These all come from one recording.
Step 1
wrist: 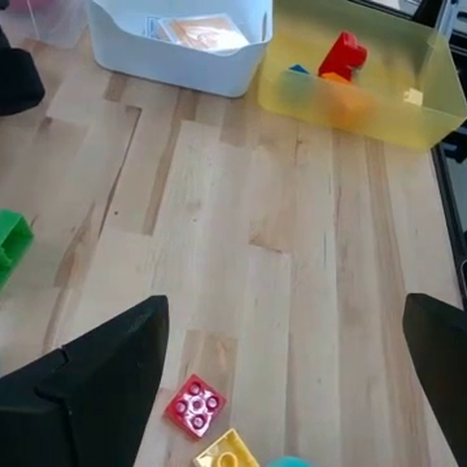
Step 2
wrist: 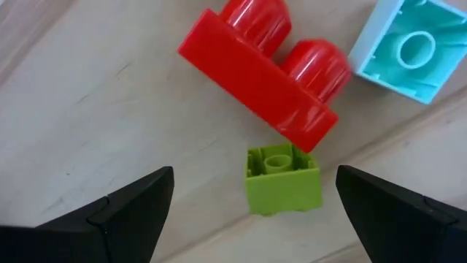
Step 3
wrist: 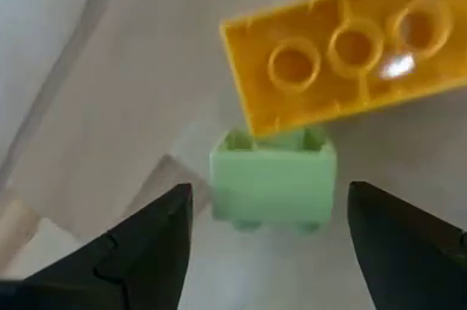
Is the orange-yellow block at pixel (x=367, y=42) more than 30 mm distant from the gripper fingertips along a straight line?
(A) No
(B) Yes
B
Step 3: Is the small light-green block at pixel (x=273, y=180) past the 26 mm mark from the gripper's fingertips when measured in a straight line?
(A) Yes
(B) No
B
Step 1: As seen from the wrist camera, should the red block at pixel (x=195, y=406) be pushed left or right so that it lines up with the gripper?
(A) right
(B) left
A
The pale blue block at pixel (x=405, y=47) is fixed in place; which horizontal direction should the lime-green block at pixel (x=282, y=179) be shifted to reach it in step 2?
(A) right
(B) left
A
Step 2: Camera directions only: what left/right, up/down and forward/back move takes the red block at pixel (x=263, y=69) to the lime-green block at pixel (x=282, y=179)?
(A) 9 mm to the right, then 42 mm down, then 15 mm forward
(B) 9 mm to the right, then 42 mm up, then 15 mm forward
A
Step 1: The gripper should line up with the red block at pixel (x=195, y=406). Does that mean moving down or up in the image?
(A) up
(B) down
B
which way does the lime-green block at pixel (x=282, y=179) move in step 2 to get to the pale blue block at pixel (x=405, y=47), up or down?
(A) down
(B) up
B
